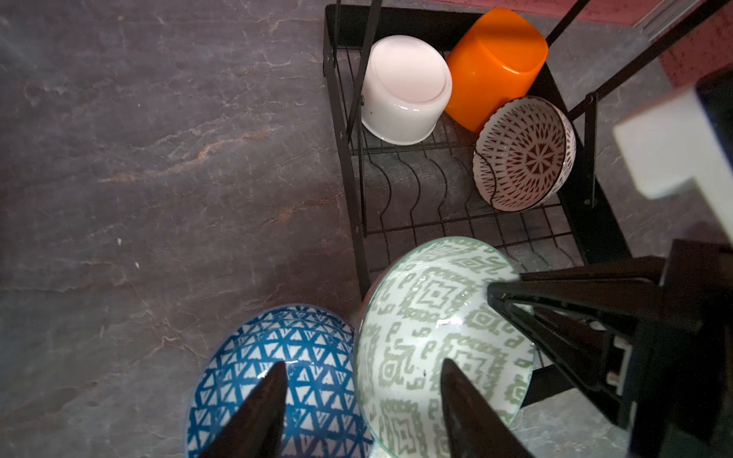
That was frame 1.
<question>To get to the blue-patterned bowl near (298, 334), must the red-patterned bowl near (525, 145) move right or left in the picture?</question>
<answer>left</answer>
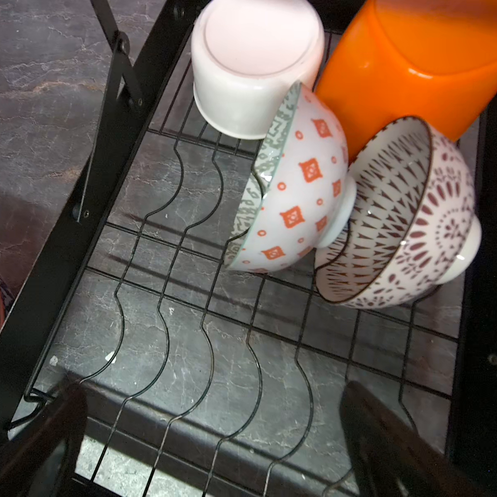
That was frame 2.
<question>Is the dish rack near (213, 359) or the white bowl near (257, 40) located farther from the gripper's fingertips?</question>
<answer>the white bowl</answer>
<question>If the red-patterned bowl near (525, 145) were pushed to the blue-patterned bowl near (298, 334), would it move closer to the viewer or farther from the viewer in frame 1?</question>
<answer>closer</answer>
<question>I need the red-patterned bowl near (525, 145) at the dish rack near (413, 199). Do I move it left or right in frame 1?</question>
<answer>left</answer>
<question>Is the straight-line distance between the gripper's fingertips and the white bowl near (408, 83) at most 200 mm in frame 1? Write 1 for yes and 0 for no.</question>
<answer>0</answer>
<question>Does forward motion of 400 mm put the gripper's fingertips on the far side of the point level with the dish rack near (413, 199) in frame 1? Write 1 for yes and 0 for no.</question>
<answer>1</answer>
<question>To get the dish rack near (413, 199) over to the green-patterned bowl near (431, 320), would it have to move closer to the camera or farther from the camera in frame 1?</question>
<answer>closer</answer>
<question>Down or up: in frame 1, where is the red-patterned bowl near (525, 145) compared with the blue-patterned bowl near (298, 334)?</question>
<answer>up</answer>
